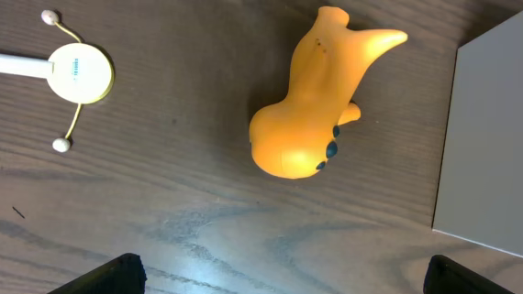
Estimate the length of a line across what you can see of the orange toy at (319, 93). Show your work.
Actual span: about 12.9 cm
Edges: (271, 174), (358, 31)
Span in pixels = sqrt((358 - 271)^2 + (174 - 31)^2) = 167 px
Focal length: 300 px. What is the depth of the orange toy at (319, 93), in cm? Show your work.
Depth = focal length * actual span / span in pixels = 300 * 12.9 / 167 = 23.2 cm
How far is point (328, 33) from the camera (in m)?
0.22
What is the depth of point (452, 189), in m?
0.27
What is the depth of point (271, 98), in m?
0.28
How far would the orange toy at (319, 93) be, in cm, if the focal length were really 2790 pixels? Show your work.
Depth = focal length * actual span / span in pixels = 2790 * 12.9 / 167 = 215.5 cm
